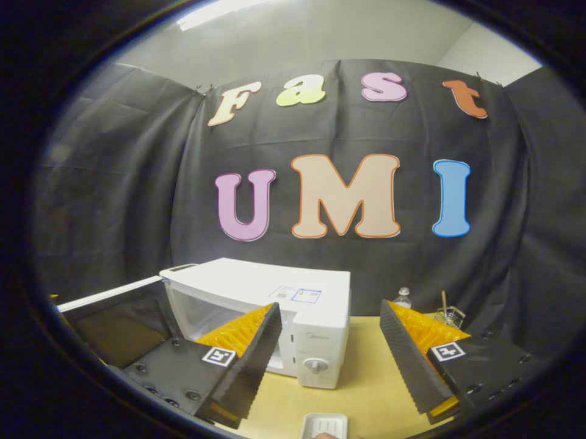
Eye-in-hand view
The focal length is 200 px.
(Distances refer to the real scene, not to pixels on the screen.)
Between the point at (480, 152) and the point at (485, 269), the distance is 0.52m.
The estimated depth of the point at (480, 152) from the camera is 0.43m.
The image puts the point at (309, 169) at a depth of 0.65m.
